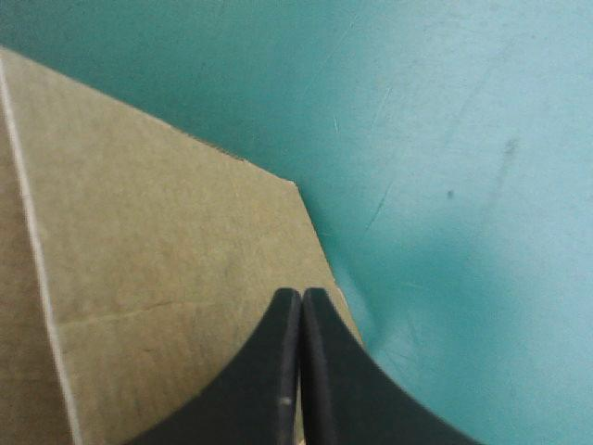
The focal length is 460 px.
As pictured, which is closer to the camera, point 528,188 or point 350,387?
point 350,387

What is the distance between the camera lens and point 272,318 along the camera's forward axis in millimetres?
99

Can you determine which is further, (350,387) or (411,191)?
(411,191)

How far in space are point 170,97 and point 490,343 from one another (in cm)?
24.6

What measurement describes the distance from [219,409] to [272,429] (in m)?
0.010

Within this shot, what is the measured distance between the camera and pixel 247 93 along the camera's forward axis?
0.962ft

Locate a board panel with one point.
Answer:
(139, 260)

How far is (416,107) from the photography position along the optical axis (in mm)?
259

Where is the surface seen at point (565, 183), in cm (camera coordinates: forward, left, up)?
(23.3, -13.6, 0.9)

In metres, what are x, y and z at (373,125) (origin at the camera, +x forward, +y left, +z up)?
(0.266, -0.045, 0.044)

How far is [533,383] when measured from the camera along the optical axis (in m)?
0.232

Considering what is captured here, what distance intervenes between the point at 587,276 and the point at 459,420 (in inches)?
3.88

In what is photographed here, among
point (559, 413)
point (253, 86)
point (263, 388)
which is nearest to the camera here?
point (263, 388)

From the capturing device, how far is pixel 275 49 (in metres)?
0.288

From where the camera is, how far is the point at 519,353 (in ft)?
0.773

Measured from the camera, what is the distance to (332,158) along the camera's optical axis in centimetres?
27.3

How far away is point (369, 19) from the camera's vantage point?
0.886ft

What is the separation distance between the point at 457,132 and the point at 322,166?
77 mm
